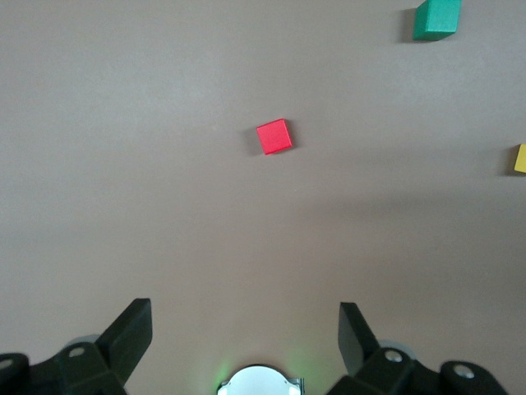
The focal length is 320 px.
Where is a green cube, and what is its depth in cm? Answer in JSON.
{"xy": [437, 16], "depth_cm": 49.0}
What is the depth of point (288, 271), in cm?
65.9
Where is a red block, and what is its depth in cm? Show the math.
Pixel: (273, 133)
Opposite edges: (270, 123), (279, 150)
Apparent size = √((279 − 270)² + (150 − 123)²) = 28 px
Real size ≈ 4.8 cm
Depth = focal length × real size / apparent size = 320 × 4.8 / 28 = 54.9 cm
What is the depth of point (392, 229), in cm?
62.8
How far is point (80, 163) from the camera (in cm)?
61.9
